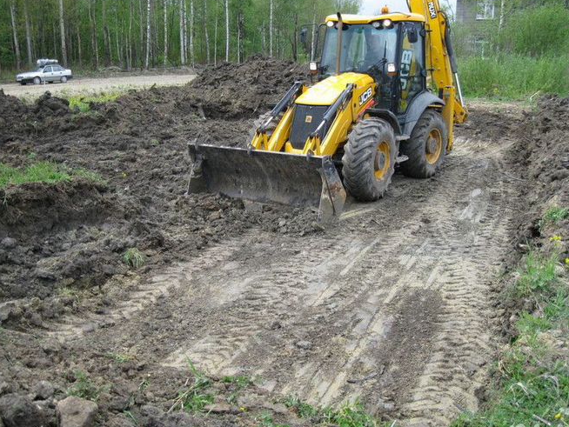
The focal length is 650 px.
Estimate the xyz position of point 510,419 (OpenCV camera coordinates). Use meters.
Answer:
(1.40, 1.28, 3.98)

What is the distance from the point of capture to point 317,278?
21.9 feet

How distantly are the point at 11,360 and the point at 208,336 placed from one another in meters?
1.65

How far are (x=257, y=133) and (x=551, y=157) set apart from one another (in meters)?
4.81

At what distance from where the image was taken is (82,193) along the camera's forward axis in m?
8.43

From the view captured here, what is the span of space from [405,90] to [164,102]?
26.8 feet

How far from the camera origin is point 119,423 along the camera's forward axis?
12.1 feet

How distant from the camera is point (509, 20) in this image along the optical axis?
28.7 m

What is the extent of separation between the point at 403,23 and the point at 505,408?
6.72 metres

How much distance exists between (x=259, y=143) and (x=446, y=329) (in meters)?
4.34

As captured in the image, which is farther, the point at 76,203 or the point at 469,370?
the point at 76,203

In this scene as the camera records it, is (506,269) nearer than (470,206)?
Yes

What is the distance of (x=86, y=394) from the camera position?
3994 millimetres

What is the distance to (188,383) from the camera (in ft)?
15.2

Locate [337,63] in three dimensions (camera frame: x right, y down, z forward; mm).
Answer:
(794, -2258, 9782)

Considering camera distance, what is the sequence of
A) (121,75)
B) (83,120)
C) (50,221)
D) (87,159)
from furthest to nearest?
(121,75), (83,120), (87,159), (50,221)

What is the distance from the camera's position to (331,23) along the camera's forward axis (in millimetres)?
9821

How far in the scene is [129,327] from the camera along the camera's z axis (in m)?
5.69

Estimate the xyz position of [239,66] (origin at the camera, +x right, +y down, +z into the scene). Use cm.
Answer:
(-138, -451, 1988)

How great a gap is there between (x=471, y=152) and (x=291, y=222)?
20.1ft

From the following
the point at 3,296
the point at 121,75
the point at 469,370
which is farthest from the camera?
the point at 121,75

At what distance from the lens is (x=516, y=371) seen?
14.8 ft

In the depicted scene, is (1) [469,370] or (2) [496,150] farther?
(2) [496,150]
